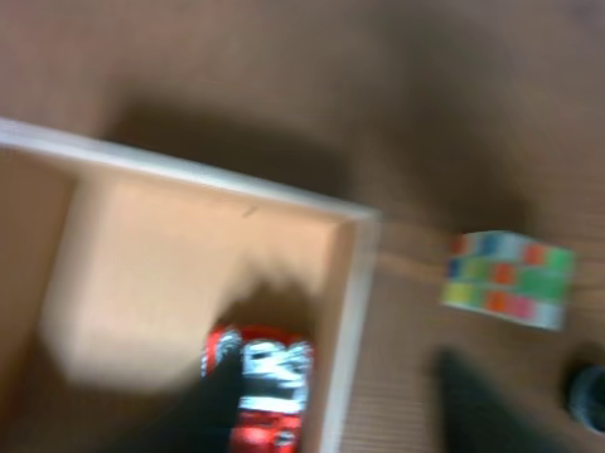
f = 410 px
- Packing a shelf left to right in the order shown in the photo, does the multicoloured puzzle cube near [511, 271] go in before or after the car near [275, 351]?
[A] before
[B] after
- [B]
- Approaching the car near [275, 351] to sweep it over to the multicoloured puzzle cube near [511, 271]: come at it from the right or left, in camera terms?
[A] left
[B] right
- [A]
